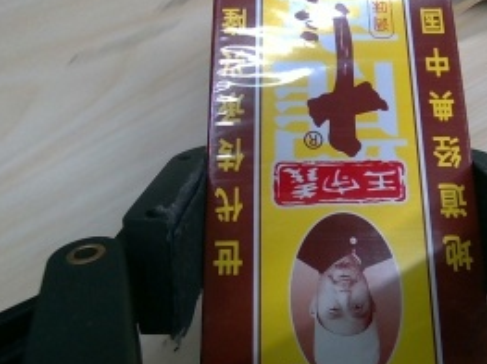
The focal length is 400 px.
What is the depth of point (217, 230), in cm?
8.0
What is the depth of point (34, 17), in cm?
17.7
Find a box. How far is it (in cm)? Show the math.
Position in the image: (345, 292)
Opposite edges: (210, 149), (469, 149)
Span in pixels = 469 − 210 = 259 px
Actual span ≈ 5.5 cm
Depth = focal length × actual span ÷ span in pixels = 400 × 5.5 ÷ 259 = 8.5 cm
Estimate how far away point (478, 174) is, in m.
0.08
